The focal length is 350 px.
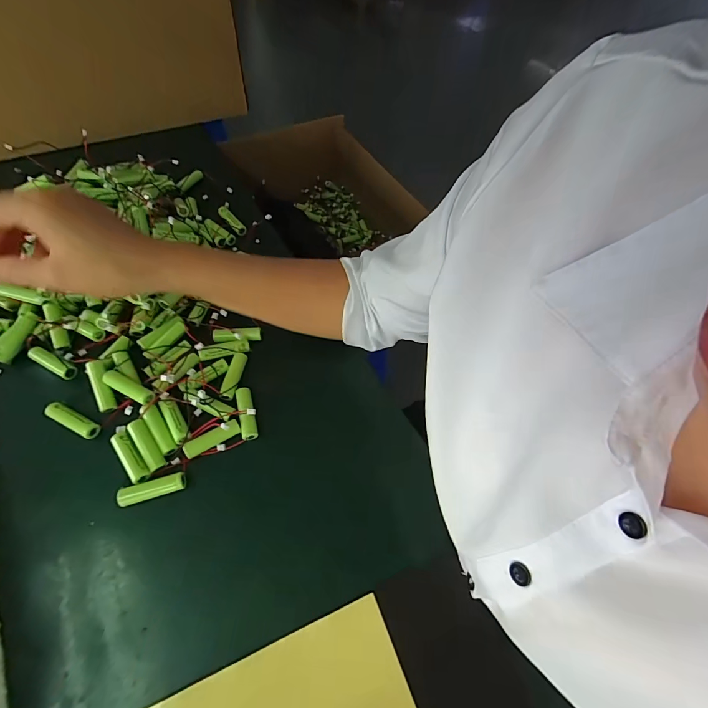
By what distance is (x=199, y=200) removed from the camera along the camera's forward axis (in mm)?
490

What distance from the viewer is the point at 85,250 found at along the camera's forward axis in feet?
0.77

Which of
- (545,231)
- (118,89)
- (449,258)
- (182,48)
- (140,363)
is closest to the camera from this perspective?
(545,231)

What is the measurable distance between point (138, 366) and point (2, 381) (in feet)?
0.44

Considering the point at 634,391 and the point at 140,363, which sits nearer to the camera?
the point at 634,391

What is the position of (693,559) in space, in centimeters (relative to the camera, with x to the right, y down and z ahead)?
(14.1, 8.5, 14.9)

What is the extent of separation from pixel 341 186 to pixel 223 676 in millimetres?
834

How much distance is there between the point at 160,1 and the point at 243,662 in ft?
2.89

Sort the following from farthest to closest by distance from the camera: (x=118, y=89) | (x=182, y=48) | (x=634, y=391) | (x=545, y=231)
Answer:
(x=118, y=89) > (x=182, y=48) > (x=545, y=231) > (x=634, y=391)

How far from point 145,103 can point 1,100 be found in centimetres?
30.2

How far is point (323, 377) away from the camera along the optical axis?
40.7 centimetres

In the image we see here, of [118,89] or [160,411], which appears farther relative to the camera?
[118,89]

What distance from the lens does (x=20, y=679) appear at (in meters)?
0.23

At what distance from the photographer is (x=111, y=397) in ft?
1.07

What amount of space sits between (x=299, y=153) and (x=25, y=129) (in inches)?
27.21

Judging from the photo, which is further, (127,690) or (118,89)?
(118,89)

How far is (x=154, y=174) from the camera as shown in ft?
1.65

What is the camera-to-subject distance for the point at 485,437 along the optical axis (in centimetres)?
20.8

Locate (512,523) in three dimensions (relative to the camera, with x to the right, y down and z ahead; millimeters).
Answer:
(86, 92, 193)

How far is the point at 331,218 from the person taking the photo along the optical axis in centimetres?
76.2

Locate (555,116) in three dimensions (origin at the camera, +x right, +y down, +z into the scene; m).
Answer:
(0.092, -0.108, 0.164)

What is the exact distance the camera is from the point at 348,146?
720 mm

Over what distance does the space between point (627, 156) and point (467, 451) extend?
0.16 meters
